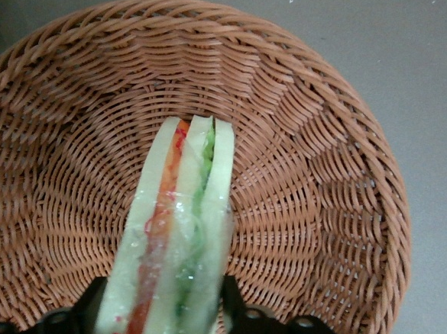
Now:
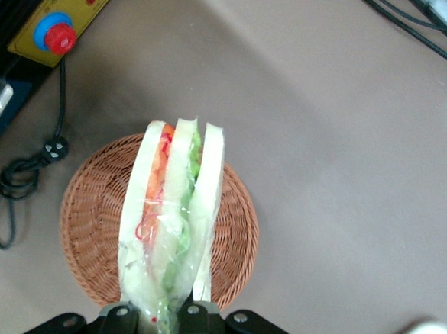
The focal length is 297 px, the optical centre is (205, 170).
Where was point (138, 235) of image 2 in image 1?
moved
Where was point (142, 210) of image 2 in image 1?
moved
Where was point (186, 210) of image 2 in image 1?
moved
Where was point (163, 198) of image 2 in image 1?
moved
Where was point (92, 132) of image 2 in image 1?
[45, 3]
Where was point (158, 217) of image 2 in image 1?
moved
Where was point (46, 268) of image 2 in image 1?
out of view
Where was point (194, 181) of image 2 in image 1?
moved
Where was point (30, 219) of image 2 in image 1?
out of view
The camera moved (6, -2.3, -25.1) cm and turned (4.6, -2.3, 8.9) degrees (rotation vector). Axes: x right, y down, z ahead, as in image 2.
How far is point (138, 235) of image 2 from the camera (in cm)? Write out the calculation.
Same point in image 1: it moved, so can't triangulate
Estimated depth ≈ 13.4 cm
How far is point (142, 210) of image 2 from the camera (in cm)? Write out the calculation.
Same point in image 1: it moved, so can't triangulate
Estimated depth ≈ 14.0 cm
